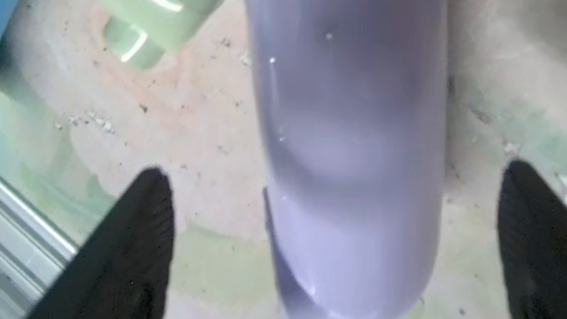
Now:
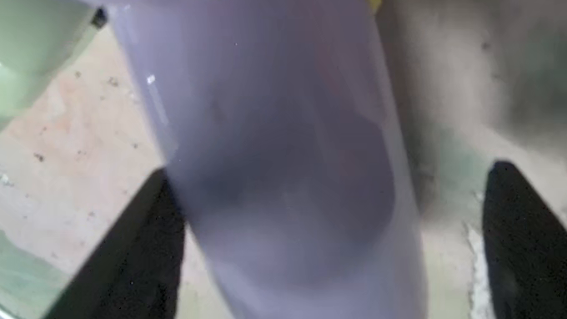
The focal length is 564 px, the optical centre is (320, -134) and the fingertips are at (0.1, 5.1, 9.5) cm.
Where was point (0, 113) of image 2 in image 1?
[162, 45]
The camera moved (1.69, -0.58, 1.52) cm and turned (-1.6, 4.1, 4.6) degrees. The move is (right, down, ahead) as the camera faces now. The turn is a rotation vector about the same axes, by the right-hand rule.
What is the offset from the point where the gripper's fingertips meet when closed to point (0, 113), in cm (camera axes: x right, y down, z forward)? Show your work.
Same point in image 1: (162, 45)
Lens distortion: small
Corrected for the turn = (162, 45) rotated by (1.6, -4.1, -4.6) degrees = (134, 45)
Parallax in x = 134 - 0 = 134 px
Pixels from centre = 134 - 320 = -186 px
Depth = (focal length × move right - pixels from centre × move ahead) / parallax = (564 × 1.69 - (-186) × 1.52) / 134 = (953.16 - (-282.72)) / 134 = 1235.88 / 134 = 9.2 cm
Right of the camera ≈ -5.3 cm
Down from the camera ≈ 3.8 cm
From the fingertips = (right, down, depth) - fingertips = (-5.3, 3.8, 9.2) - (0.1, 5.1, 9.5) = (-5.4, -1.3, -0.3) cm
Between the fingers? no
